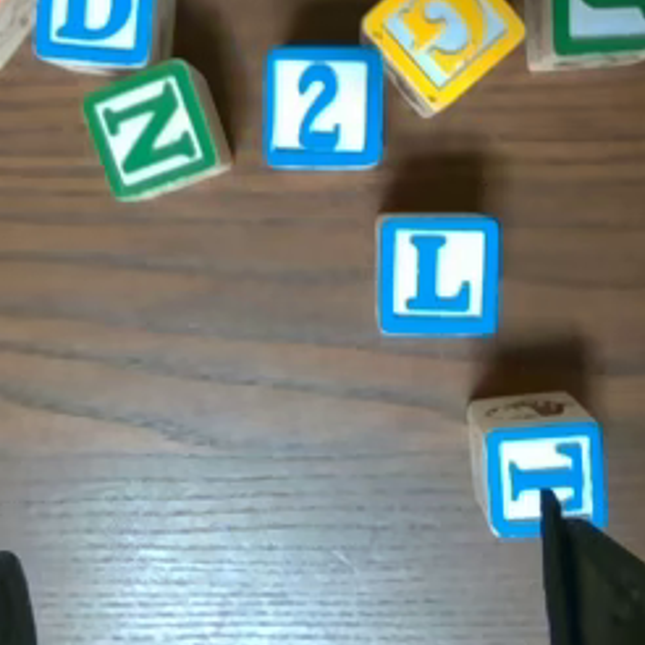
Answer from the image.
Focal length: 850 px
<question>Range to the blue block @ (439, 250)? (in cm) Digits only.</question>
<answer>21.7</answer>
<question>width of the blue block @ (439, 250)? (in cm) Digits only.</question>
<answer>3.1</answer>
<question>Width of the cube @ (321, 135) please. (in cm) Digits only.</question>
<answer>2.9</answer>
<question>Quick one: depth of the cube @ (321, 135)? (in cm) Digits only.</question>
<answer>21.6</answer>
